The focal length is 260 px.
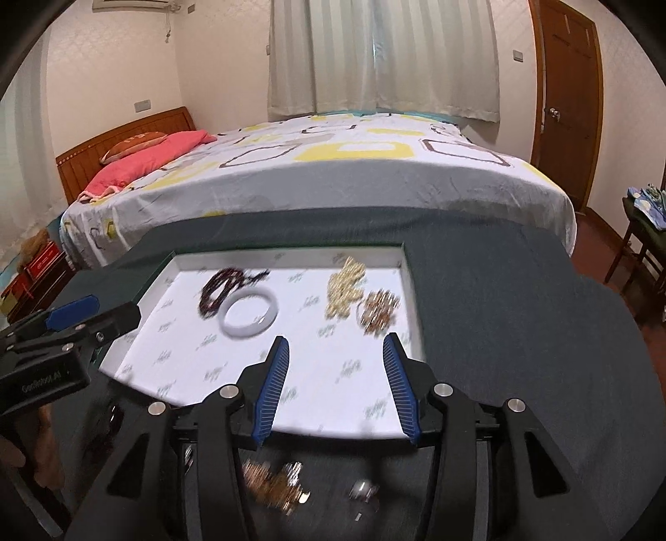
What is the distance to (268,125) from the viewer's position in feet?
4.884

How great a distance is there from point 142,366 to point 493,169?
2.123 ft

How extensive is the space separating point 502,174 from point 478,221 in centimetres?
11.4

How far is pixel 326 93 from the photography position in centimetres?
141.9

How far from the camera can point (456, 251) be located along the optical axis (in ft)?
1.106

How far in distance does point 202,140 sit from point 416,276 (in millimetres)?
1666

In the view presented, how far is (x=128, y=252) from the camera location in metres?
0.474

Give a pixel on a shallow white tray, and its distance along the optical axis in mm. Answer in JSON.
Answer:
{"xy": [407, 291], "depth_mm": 251}

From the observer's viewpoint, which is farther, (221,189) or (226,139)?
(226,139)

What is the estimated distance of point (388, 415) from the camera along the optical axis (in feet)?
0.564

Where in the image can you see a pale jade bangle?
[249, 315]

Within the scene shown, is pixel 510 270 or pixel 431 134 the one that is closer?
pixel 510 270

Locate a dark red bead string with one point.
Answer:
[220,287]

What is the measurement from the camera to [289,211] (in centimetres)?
48.3

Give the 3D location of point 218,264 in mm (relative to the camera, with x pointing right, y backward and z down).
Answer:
(-163, -328, -20)

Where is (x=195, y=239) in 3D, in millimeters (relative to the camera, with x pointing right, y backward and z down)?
(-276, -440, -76)

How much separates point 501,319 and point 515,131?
6.546 feet

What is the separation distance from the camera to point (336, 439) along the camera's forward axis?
161mm

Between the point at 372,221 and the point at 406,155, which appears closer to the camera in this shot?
the point at 372,221

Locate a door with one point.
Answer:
(566, 96)

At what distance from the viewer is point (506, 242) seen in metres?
0.351
